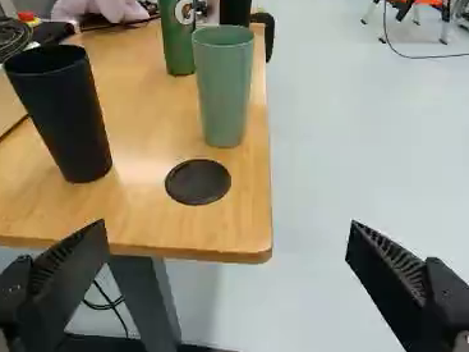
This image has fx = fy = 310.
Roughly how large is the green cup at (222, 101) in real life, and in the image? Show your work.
Physical size ≈ 17.9 cm
Opposite edges: (222, 26), (222, 146)
Size in the image = 146 - 26 = 120 px
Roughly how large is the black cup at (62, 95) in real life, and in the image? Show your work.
Physical size ≈ 17.8 cm
Opposite edges: (38, 48), (102, 175)
Size in the image = √((102 - 38)² + (175 - 48)²) = 142 px
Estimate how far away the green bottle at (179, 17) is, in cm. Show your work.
Physical size ≈ 6.6 cm
Opposite edges: (161, 18), (193, 17)
Size in the image = √((193 - 161)² + (18 - 17)²) = 32 px
Depth = focal length · physical size / size in the image = 310 · 6.6 / 32 = 63.9 cm
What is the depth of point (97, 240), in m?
0.167
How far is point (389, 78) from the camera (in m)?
2.265
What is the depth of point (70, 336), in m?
0.842
